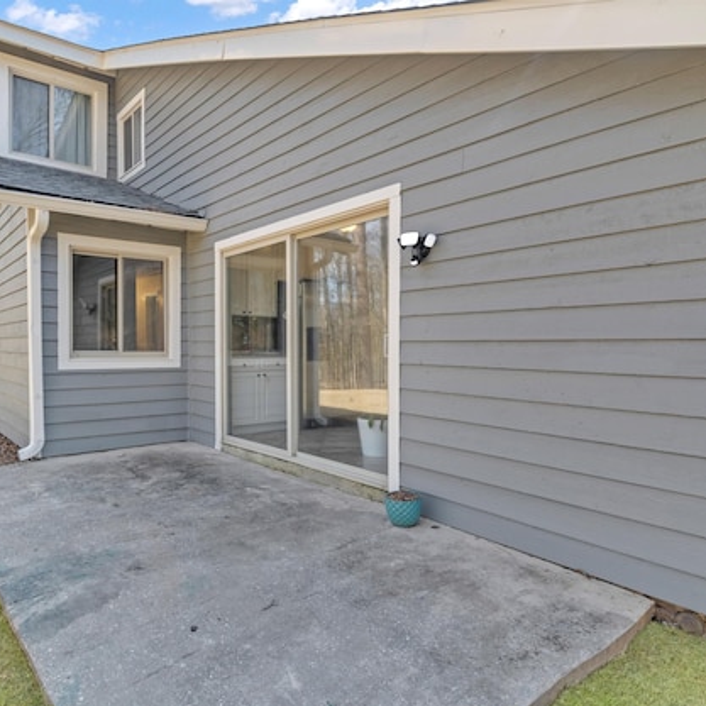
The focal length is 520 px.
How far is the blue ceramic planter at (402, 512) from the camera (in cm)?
317.6
